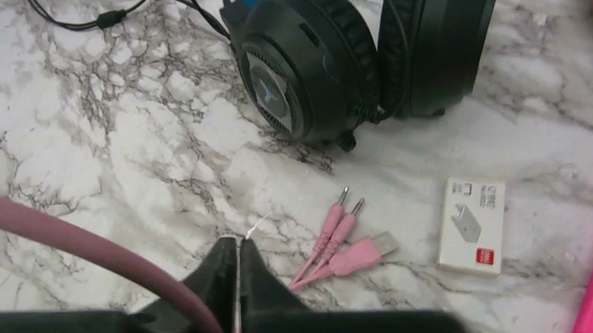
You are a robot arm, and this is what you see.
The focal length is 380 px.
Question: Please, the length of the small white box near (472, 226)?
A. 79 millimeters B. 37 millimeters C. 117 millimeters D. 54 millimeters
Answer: D. 54 millimeters

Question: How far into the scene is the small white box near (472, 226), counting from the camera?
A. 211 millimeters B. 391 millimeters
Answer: A. 211 millimeters

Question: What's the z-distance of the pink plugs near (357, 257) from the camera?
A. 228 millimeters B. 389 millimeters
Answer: A. 228 millimeters

